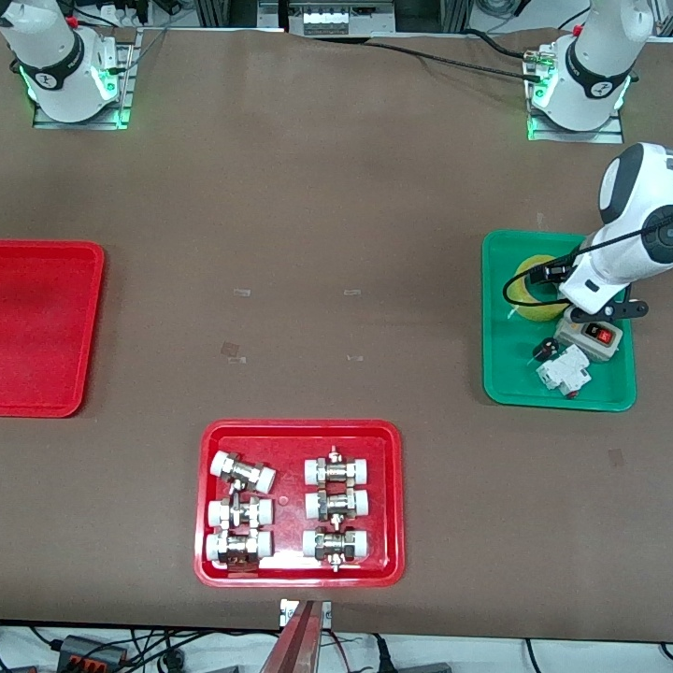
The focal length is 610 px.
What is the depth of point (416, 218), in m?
1.198
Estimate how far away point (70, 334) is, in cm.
111.6
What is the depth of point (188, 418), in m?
1.070
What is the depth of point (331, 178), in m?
1.221
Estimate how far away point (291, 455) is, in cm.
104.8
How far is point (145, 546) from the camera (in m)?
0.999
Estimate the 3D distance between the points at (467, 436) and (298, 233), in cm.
49.8
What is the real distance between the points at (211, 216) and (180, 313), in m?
0.211
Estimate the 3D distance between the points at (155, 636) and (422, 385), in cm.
59.9
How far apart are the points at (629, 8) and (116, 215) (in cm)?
97.4
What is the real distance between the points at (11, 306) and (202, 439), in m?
0.453
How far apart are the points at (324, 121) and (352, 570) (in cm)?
87.1
